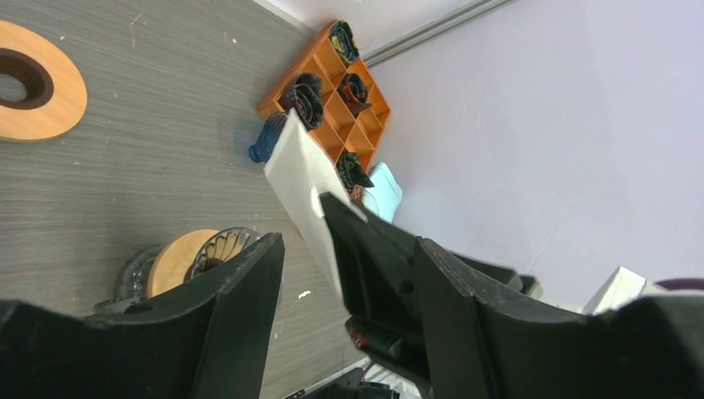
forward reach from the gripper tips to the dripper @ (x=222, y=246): 12 cm
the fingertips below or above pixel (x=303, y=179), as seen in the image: below
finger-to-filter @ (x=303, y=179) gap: 7 cm
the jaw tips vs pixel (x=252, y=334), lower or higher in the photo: higher
